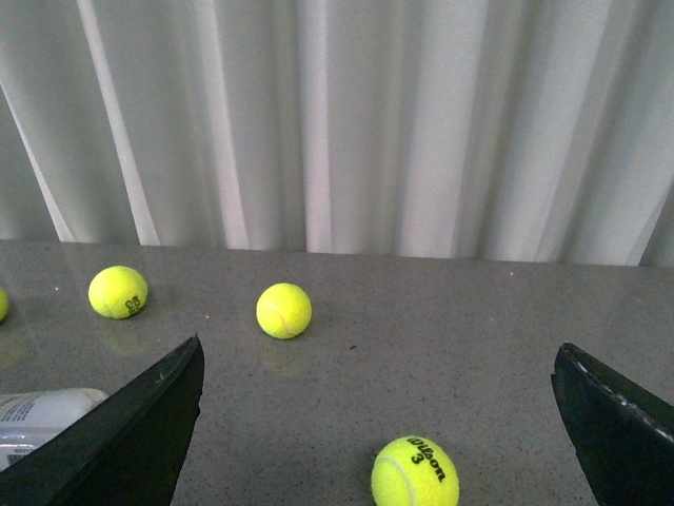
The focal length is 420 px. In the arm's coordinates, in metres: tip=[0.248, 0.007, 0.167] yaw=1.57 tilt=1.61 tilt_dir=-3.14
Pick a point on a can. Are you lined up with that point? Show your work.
Can: at (41, 416)
Spot straight below the gripper: below the picture
Offset right in the picture ≈ -0.255 m
Offset up in the picture ≈ 0.158 m
Picture right, in the arm's axes = (cos(yaw), sin(yaw)) = (cos(1.57), sin(1.57)) = (0.001, 1.000)
Picture up, in the arm's axes = (-sin(yaw), cos(yaw)) = (-1.000, 0.001)
Move = offset right × picture right + offset up × picture up = -0.255 × (0.001, 1.000) + 0.158 × (-1.000, 0.001) = (-0.158, -0.255) m
Target = tip + move = (0.248, 0.007) + (-0.158, -0.255) = (0.090, -0.248) m
Length of the move = √((-0.158)² + (-0.255)²) = 0.300 m
Lined up (within 0.02 m)? 0.300 ≥ 0.02, so no
